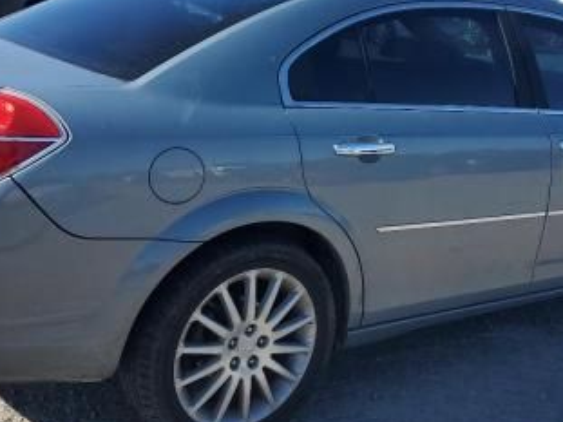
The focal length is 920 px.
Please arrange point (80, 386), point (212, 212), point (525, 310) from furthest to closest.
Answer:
point (525, 310)
point (80, 386)
point (212, 212)

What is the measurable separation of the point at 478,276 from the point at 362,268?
64 centimetres

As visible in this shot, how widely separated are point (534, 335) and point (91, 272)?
7.89 ft

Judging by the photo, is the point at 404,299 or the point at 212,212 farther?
the point at 404,299

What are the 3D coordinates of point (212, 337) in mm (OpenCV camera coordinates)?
(-224, 415, 3036)

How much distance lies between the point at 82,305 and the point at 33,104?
0.60 metres

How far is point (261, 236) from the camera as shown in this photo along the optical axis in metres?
3.01

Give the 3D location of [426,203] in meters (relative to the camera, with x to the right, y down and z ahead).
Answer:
(0.53, -0.03, 3.35)

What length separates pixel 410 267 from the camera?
3406 mm

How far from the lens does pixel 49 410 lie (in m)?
3.26

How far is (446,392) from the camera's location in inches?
144

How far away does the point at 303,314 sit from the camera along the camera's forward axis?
318cm

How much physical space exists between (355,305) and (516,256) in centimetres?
83

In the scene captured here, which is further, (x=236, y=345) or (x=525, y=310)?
(x=525, y=310)

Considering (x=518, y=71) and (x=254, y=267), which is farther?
(x=518, y=71)

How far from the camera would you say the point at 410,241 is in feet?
11.0

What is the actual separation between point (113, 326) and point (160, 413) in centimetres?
36

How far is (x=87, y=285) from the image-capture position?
8.86ft

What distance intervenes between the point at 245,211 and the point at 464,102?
116 centimetres

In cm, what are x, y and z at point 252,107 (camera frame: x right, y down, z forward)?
(-9, -33, 297)

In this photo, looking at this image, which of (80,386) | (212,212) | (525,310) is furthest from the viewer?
(525,310)

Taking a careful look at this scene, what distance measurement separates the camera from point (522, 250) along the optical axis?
3.75m

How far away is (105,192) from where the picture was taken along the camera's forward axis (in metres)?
2.66
